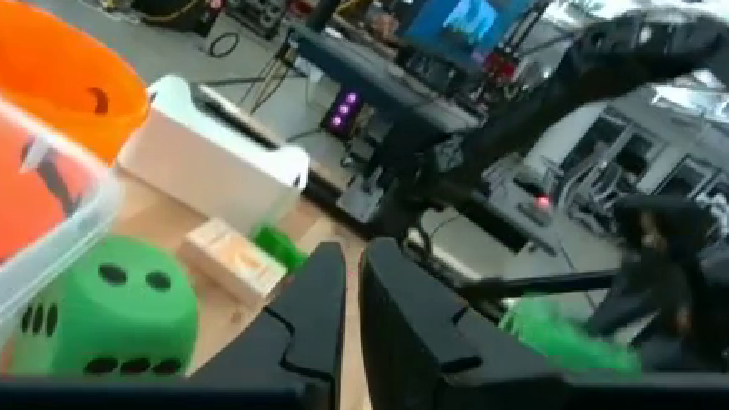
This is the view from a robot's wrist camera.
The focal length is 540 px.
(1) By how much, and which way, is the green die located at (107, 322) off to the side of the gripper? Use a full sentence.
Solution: Measured sideways from the fingers, the position of the green die located at (107, 322) is 10.6 cm left.
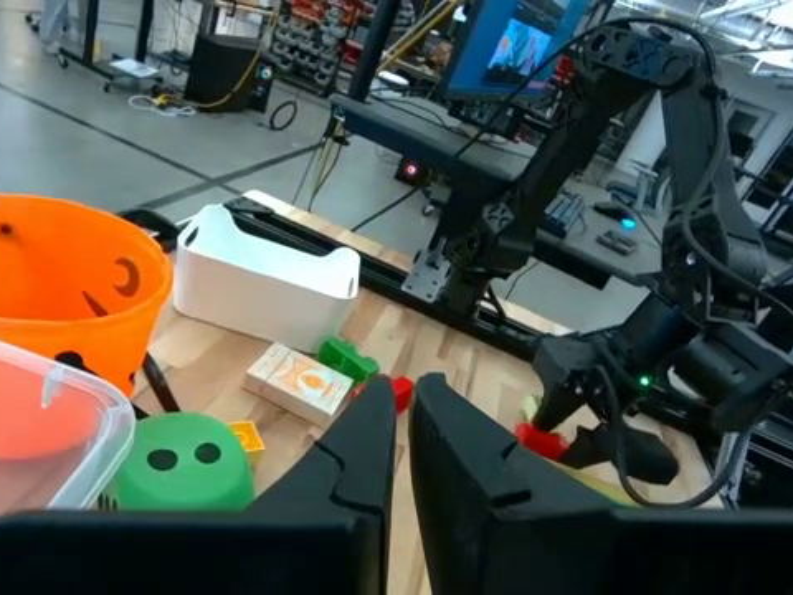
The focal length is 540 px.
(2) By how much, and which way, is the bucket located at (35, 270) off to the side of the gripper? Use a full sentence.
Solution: Measured sideways from the fingers, the position of the bucket located at (35, 270) is 26.8 cm left.
